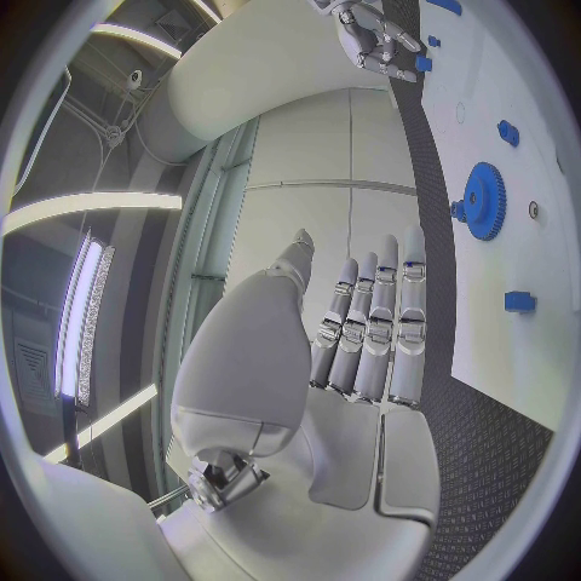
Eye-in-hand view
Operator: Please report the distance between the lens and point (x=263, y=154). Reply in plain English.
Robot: 41.0 inches or so.
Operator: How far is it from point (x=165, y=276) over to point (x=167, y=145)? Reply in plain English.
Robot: Close to 40.1 inches.
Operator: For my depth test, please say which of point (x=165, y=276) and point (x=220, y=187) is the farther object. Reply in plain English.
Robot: Probably point (x=220, y=187).
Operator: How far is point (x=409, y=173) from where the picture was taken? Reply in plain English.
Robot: Looks like 29.2 inches.
